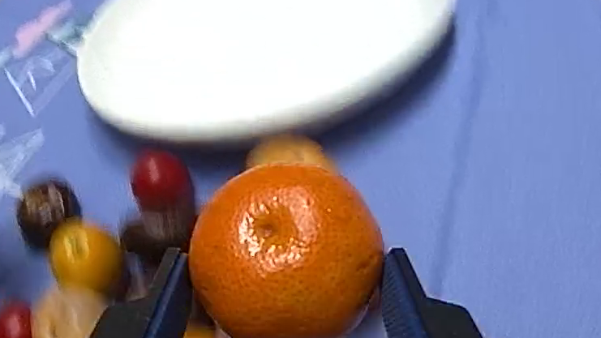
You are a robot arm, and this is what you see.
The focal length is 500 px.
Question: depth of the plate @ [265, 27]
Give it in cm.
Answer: 33.7 centimeters

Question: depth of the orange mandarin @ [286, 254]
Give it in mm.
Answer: 103 millimeters

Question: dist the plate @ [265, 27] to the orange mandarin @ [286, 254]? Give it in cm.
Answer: 25.5 centimeters

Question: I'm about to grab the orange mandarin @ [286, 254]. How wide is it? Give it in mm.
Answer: 46 millimeters

